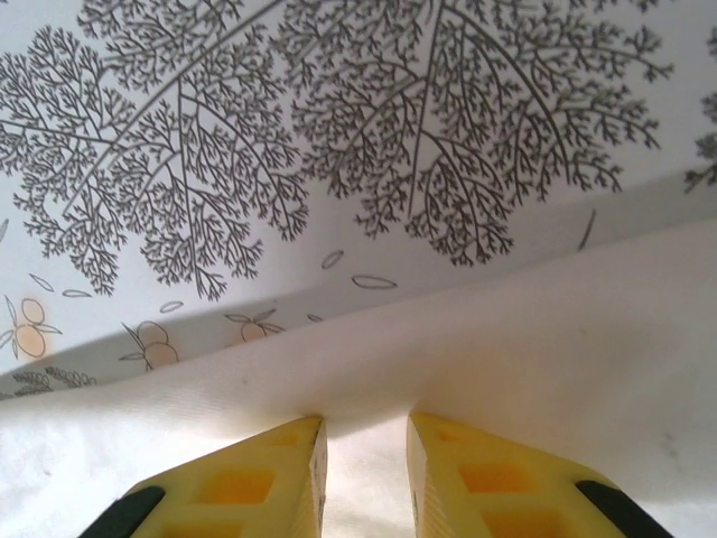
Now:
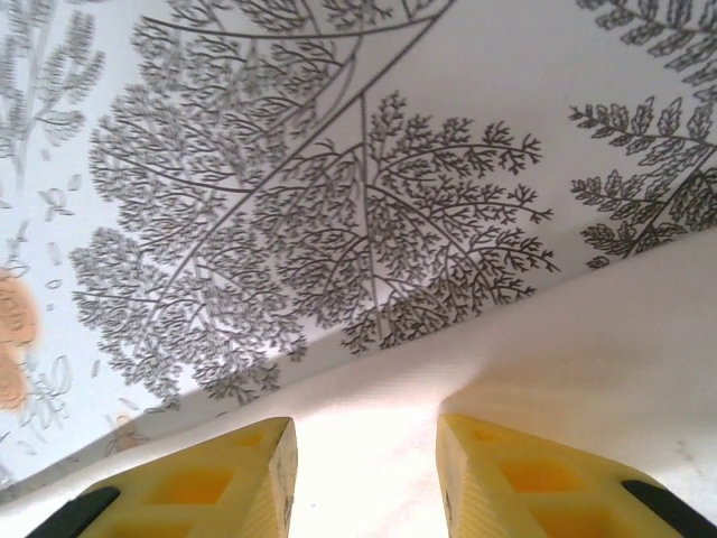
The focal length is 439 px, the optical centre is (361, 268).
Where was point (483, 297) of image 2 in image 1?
[554, 173]
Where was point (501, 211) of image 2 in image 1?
[610, 61]
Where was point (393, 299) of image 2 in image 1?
[439, 166]
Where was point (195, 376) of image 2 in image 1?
[145, 250]
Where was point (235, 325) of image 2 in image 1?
[216, 184]
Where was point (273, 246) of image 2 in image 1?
[295, 77]
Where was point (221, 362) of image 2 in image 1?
[184, 234]
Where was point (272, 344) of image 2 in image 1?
[261, 214]
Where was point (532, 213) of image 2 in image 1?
[648, 68]
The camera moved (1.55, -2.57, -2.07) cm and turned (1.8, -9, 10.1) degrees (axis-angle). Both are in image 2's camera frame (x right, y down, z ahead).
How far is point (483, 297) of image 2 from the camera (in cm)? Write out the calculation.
In image 1: (554, 173)
Lens distortion: small
Without the rotation = (554, 173) rotated by (-1.8, 9, -10.1) degrees = (620, 139)
Disparity in y = 139 - 297 = -158 px
Pixels from centre = 139 - 268 = -129 px
Depth = (focal length · move down - pixels from centre · move ahead) / disparity = (439 · (-2.57) - (-129) · (-2.07)) / (-158) = (-1128.23 - 267.03) / (-158) = -1395.26 / (-158) = 8.8 cm
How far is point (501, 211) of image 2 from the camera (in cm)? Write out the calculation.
In image 1: (610, 61)
Lens distortion: small
Without the rotation = (610, 61) rotated by (-1.8, 9, -10.1) degrees = (660, 7)
Disparity in y = 7 - 211 = -204 px
Pixels from centre = 7 - 268 = -261 px
Depth = (focal length · move down - pixels from centre · move ahead) / disparity = (439 · (-2.57) - (-261) · (-2.07)) / (-204) = (-1128.23 - 540.27) / (-204) = -1668.5 / (-204) = 8.2 cm
